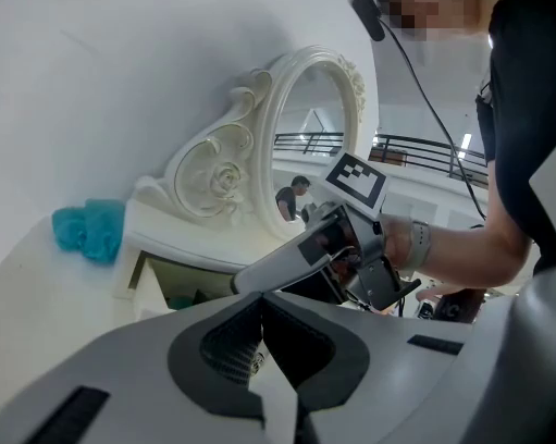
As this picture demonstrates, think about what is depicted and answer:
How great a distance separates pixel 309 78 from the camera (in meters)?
0.400

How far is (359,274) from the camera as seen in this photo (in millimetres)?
141

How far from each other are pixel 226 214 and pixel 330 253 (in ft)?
0.754

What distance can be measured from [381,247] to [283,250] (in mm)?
84

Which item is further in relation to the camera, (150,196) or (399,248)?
(150,196)

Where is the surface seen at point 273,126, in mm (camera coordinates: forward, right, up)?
(306, -6, 194)

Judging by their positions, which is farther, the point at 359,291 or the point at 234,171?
the point at 234,171

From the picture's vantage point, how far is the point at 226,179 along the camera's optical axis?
271mm

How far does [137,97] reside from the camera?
157 millimetres

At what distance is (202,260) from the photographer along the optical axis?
0.514 ft

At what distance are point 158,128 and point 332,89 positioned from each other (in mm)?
613

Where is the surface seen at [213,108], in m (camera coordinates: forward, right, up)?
(0.254, -0.116, 0.214)

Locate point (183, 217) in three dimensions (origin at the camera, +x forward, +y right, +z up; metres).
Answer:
(0.249, -0.158, 0.007)

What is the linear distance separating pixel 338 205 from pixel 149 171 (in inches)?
10.94

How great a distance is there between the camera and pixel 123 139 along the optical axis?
6.56 inches

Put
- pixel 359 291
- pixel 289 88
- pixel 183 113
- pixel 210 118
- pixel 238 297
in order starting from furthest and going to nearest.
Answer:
pixel 289 88 → pixel 210 118 → pixel 183 113 → pixel 359 291 → pixel 238 297

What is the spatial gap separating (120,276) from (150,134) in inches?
8.46

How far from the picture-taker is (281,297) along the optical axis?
0.332 feet

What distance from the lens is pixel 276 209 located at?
407 mm

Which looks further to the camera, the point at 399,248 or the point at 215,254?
the point at 215,254

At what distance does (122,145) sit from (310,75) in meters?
0.524

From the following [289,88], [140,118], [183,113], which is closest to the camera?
[140,118]

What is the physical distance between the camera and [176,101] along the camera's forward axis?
0.671ft
